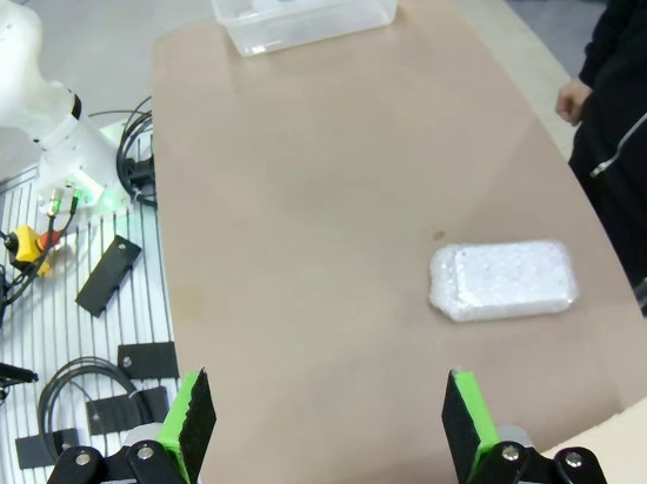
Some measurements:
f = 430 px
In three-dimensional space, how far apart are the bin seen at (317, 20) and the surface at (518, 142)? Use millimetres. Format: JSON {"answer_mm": 380}
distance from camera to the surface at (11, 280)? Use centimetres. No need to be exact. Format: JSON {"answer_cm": 71}
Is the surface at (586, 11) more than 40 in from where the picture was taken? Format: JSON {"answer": true}
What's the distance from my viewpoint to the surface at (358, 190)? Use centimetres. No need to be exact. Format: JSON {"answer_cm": 57}
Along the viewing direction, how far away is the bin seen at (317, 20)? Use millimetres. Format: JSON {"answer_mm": 653}
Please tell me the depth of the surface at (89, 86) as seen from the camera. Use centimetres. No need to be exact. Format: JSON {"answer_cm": 210}
